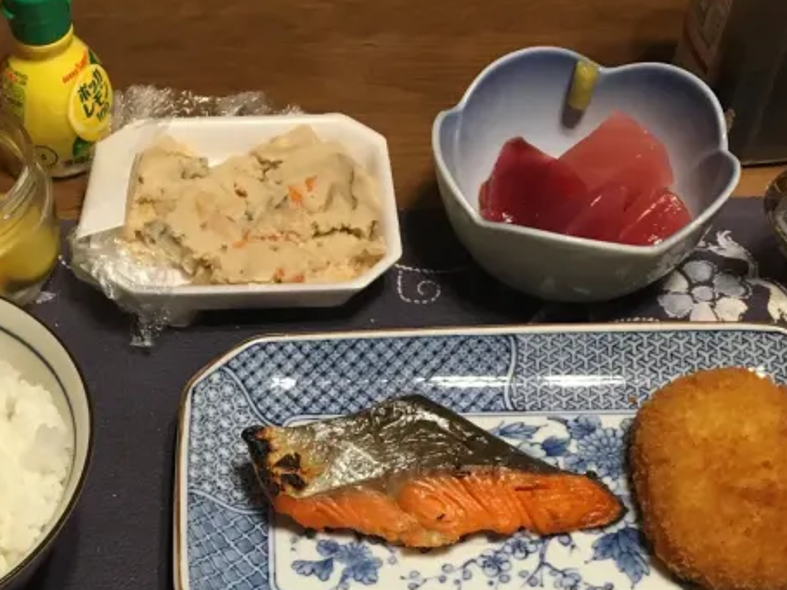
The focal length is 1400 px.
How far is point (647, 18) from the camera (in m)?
0.630
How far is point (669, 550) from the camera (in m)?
0.450
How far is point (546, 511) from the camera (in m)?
0.460
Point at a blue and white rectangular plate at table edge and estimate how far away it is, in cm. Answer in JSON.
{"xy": [520, 573], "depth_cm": 46.0}
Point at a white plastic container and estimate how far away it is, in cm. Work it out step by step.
Position in the image: (221, 148)
Opposite edges: (78, 224), (394, 200)
Apparent size = √((394 − 78)² + (224 − 200)²) = 317 px
True size ≈ 12.3 cm
Distance = focal length × true size / apparent size = 1400 × 12.3 / 317 = 54.3 cm
